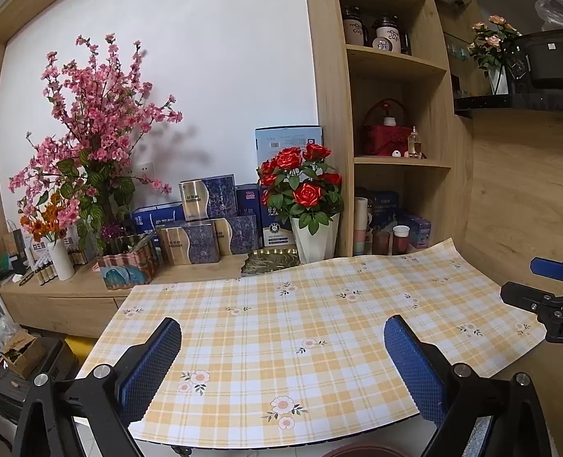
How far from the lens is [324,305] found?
2.043ft

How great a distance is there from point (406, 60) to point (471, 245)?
0.747 meters

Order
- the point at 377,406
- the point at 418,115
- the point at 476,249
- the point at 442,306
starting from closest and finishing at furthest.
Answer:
1. the point at 377,406
2. the point at 442,306
3. the point at 476,249
4. the point at 418,115

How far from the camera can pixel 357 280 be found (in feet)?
2.393

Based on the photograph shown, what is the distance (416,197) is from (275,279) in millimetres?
743

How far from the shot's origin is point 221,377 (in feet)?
1.350

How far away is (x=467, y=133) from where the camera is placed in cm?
71.9

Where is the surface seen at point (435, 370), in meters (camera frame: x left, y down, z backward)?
(-0.053, 0.047, -0.065)

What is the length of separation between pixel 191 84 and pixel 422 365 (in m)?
1.211

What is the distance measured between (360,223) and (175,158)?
83.5 centimetres

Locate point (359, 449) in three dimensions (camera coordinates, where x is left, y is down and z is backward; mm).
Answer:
(-166, 454, -355)

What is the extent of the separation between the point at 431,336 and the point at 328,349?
244 millimetres

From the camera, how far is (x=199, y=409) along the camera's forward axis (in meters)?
0.337

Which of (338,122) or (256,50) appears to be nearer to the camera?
(338,122)

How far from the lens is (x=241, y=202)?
1.020 meters

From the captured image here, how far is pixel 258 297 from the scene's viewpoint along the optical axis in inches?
26.81

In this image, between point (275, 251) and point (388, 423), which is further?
point (275, 251)

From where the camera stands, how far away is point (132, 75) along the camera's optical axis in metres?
0.879

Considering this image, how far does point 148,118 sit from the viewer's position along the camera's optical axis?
2.622 feet

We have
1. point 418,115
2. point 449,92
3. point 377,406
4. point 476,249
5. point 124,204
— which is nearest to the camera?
point 377,406

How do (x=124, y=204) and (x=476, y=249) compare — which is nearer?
(x=476, y=249)

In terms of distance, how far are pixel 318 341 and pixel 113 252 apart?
0.879 meters

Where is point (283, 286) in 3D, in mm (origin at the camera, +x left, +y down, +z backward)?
(-5, 170, -732)
